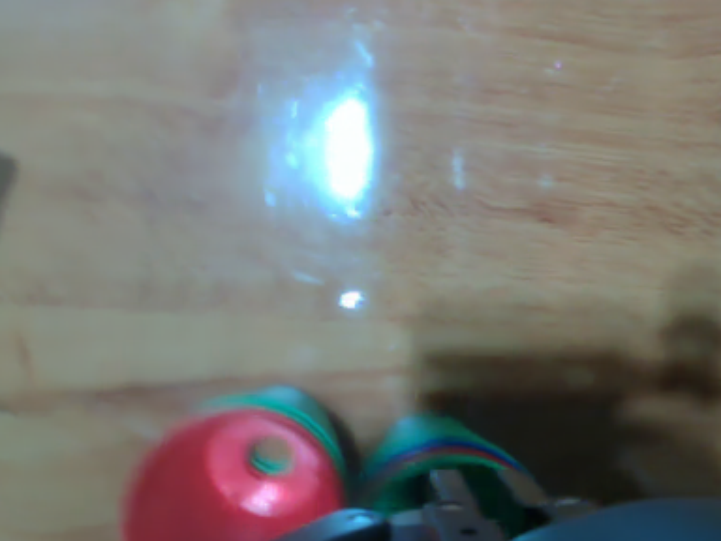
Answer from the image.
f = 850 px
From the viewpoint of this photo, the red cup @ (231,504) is 15 inches away.
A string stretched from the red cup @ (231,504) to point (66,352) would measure 5 inches.
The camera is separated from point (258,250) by 16 inches.
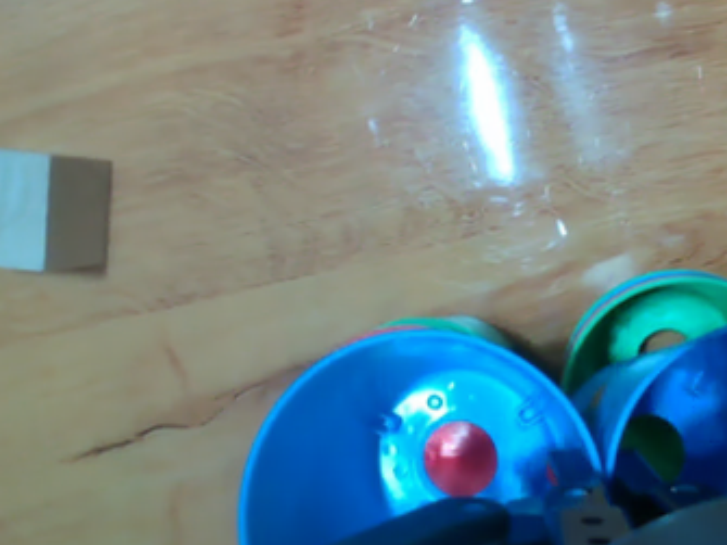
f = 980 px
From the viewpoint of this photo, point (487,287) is 17 inches away.
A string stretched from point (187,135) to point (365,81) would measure 3 inches.
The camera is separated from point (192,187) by 18 inches.
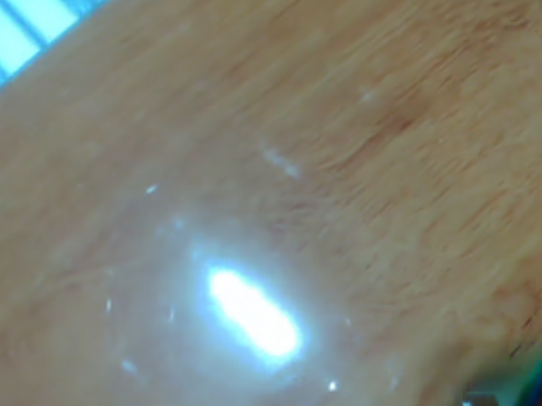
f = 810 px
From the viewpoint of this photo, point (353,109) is 12 inches away.
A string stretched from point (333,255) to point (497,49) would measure 4 inches.
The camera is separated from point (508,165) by 12 inches.
